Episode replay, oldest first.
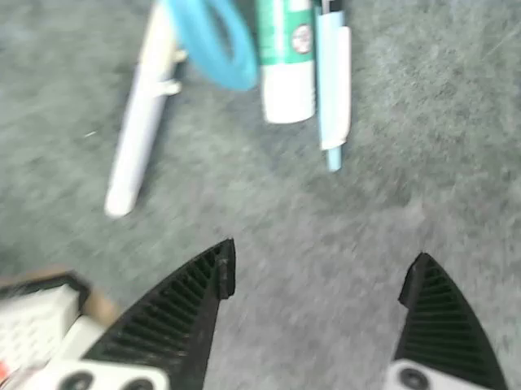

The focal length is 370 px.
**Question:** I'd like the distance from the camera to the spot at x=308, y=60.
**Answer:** Around 144 millimetres.

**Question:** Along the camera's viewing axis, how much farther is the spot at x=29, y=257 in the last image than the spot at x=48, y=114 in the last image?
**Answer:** Around 34 millimetres.

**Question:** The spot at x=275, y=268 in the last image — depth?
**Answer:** Around 199 millimetres.

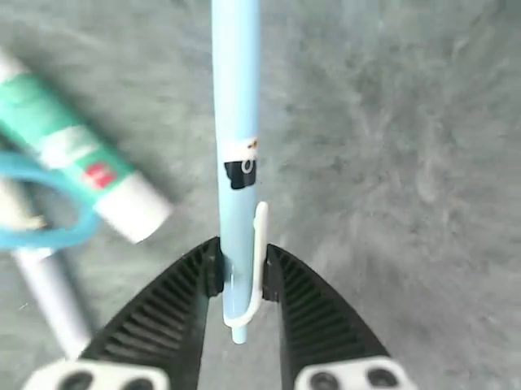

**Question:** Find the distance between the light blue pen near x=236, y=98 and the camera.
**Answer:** Around 95 millimetres.

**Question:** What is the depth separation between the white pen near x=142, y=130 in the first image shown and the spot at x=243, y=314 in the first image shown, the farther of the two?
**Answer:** Around 51 millimetres.

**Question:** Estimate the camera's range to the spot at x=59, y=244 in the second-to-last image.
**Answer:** Around 198 millimetres.

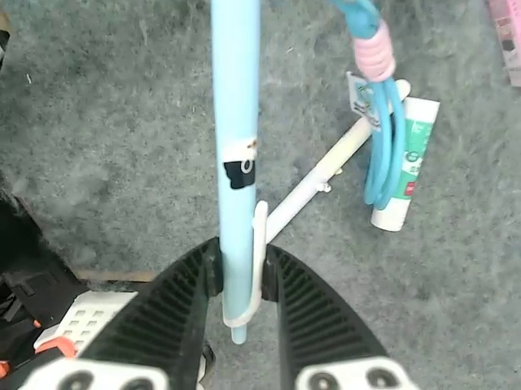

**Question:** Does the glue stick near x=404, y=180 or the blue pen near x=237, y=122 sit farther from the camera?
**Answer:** The glue stick.

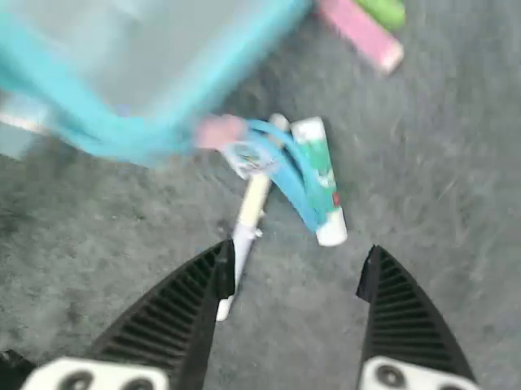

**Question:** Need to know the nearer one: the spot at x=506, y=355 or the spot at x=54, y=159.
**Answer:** The spot at x=54, y=159.

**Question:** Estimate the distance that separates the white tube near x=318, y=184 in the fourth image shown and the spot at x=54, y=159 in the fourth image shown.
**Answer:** Around 169 millimetres.

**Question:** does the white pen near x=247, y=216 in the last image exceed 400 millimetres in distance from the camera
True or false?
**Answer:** False.

